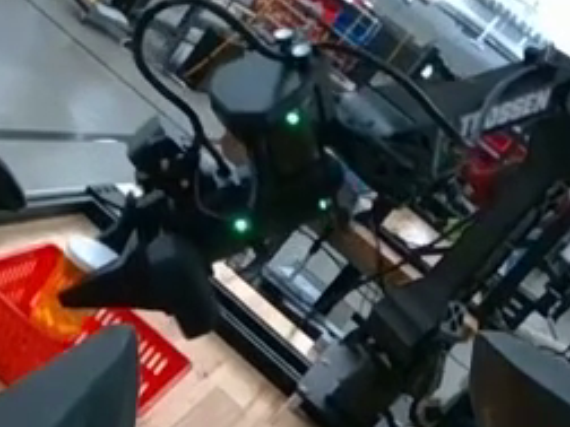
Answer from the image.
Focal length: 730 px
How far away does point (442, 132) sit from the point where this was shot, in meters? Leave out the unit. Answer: 0.532
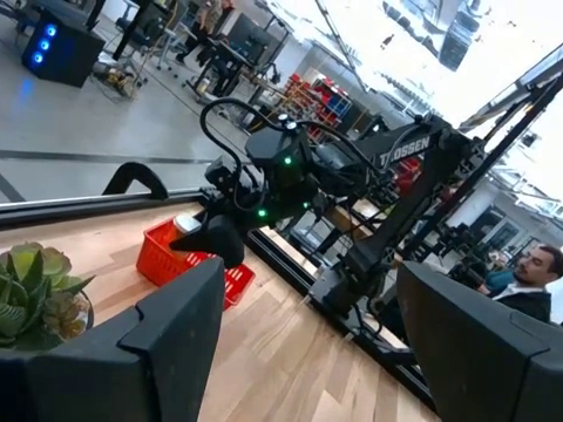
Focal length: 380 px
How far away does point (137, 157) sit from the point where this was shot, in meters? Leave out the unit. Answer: 2.996
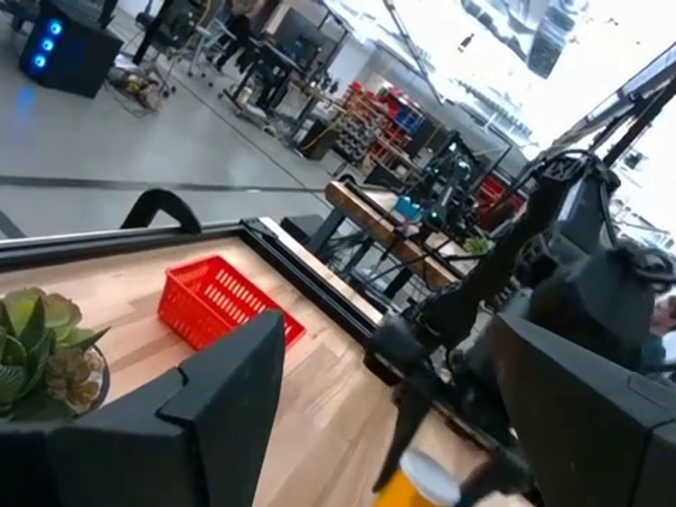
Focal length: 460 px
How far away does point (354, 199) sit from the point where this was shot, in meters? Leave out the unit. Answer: 1.858
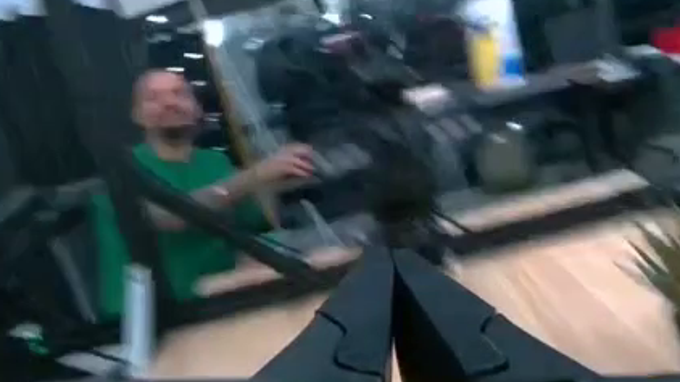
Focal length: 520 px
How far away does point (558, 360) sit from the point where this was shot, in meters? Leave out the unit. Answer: 0.061
